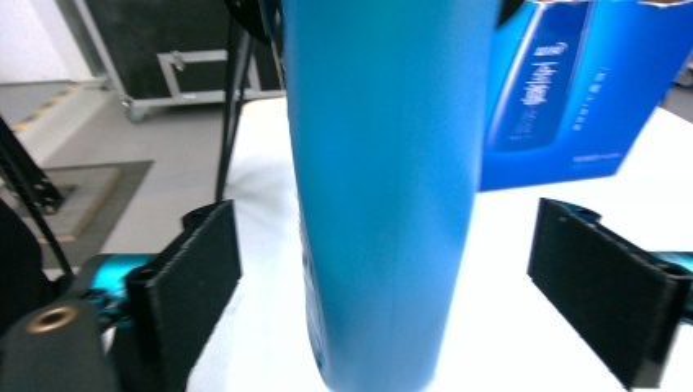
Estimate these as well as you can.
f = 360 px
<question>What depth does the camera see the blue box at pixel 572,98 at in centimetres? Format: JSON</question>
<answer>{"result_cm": 28.2}</answer>
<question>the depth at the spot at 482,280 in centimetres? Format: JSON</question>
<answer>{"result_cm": 26.0}</answer>
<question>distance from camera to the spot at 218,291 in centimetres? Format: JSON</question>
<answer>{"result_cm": 8.6}</answer>
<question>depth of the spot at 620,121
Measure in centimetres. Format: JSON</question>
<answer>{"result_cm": 30.5}</answer>
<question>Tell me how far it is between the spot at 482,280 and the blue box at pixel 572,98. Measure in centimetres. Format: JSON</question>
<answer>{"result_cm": 16.3}</answer>
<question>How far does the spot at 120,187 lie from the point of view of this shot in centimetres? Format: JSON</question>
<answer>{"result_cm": 173.5}</answer>
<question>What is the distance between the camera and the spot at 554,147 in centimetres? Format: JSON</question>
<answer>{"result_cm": 31.3}</answer>
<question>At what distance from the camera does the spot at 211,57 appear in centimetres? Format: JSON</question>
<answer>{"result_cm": 210.0}</answer>
